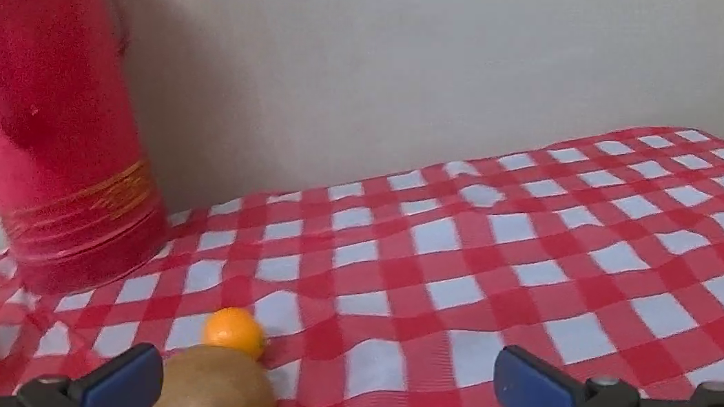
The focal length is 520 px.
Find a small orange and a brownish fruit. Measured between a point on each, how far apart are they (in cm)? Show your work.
Small orange: at (230, 328), depth ≈ 27.1 cm
Brownish fruit: at (214, 405), depth ≈ 21.1 cm
Offset in the image plane ≈ 2.4 cm
Depth offset = 27.1 − 21.1 = 6.0 cm
Distance = √(offset in the image plane² + depth offset²) = √(2.4² + 6.0²) = 6.5 cm
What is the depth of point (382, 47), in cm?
47.4
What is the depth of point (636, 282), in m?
0.280
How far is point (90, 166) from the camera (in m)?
0.371
